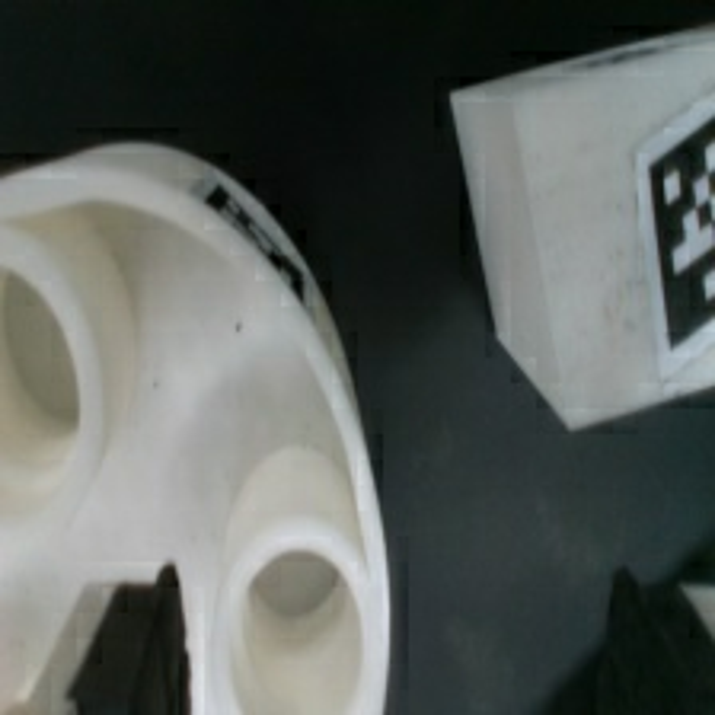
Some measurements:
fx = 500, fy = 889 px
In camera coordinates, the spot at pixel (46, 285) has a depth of 82 mm.
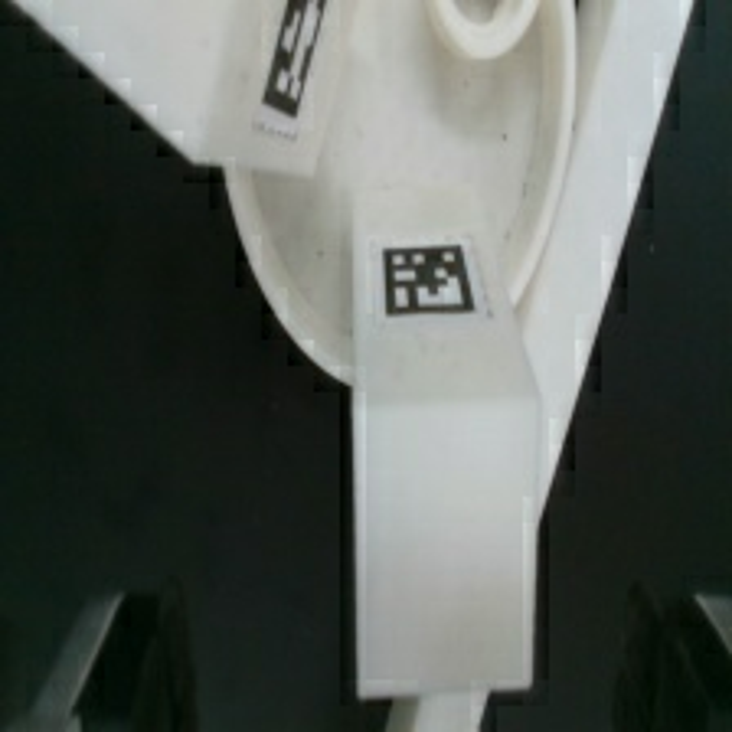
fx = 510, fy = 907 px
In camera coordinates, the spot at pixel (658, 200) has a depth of 181 mm.
